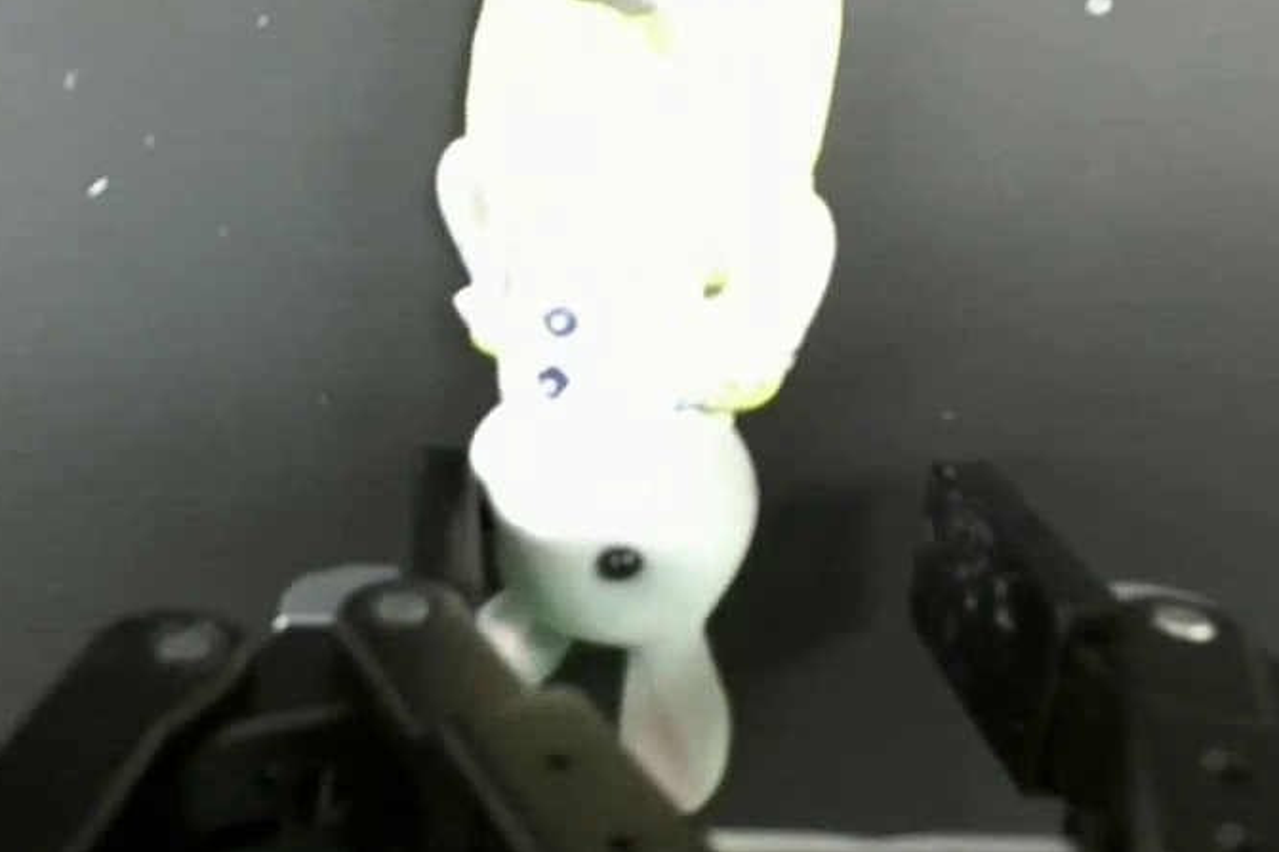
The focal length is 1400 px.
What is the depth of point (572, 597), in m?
0.155
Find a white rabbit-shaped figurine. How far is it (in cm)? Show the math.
Location: (626, 189)
Edges: (460, 312), (781, 380)
Size in pixels = √((781 - 460)² + (380 - 312)²) = 328 px
Actual size ≈ 3.7 cm
Depth = focal length · actual size / size in pixels = 1400 · 3.7 / 328 = 15.8 cm
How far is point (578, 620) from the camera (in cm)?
15.6
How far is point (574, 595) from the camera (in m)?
0.154
